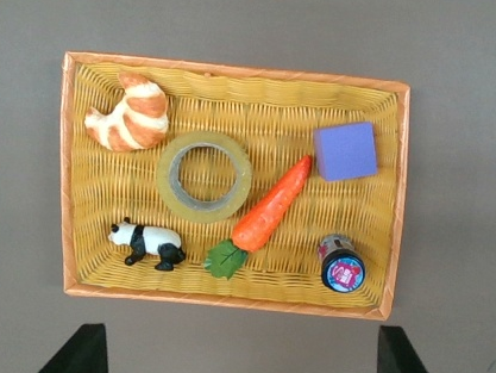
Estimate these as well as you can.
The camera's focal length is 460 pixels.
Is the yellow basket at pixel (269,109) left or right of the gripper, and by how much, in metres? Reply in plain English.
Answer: Best guess: 0.007 m to the right.
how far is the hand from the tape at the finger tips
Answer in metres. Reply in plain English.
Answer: 0.397 m in a straight line.
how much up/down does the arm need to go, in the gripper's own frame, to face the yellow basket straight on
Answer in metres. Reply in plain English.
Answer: Roughly 0.113 m up.
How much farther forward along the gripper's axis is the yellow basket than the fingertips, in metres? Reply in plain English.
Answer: The yellow basket: 0.431 m.
